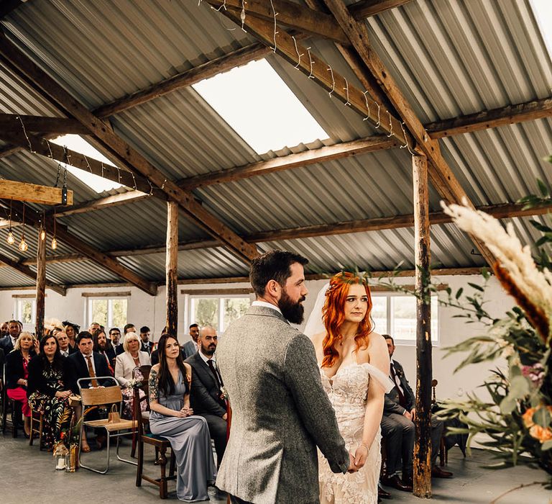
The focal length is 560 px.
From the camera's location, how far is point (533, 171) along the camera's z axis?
6.30 m

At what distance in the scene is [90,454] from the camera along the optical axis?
6.68m

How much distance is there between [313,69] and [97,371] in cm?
490

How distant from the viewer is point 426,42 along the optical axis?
5121mm

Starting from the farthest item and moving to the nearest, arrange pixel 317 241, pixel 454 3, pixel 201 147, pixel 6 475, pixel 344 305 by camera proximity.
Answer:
pixel 317 241 > pixel 201 147 > pixel 6 475 > pixel 454 3 > pixel 344 305

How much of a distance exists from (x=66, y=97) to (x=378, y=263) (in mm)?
5416

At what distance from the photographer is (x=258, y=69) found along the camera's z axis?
21.6 feet

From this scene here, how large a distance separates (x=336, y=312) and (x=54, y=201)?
5.72 metres

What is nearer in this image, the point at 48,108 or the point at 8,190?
the point at 8,190

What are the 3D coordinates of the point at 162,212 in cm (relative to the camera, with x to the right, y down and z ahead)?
(-209, -72, 1033)

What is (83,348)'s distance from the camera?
7.28 m

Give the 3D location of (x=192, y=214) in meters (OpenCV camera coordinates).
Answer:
(-1.38, -0.61, 9.22)

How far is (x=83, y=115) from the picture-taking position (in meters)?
7.56

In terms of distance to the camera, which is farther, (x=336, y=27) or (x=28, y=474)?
(x=28, y=474)

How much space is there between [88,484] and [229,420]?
172cm

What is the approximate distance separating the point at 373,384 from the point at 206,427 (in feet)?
9.64

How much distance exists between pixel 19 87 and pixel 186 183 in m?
2.71

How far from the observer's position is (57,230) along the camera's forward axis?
1212 centimetres

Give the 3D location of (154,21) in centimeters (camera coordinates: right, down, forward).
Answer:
(-130, -247, 601)

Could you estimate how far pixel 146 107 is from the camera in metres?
7.52

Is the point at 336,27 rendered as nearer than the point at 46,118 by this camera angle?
Yes

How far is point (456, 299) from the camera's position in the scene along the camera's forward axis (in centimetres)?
121

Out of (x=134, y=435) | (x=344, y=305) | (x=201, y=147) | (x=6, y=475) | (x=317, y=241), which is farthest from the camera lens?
(x=317, y=241)
